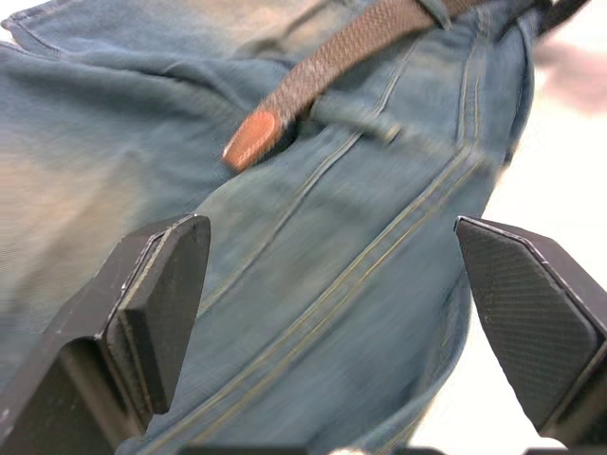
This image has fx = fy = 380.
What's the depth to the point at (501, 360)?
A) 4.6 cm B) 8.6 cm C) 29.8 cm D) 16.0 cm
B
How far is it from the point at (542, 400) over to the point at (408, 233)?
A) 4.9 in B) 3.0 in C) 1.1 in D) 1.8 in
A
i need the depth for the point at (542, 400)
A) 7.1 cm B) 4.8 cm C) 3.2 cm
A
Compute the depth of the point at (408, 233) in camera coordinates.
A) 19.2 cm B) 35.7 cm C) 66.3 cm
A
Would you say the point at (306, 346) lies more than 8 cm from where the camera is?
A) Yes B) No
A
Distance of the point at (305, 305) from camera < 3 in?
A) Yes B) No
B
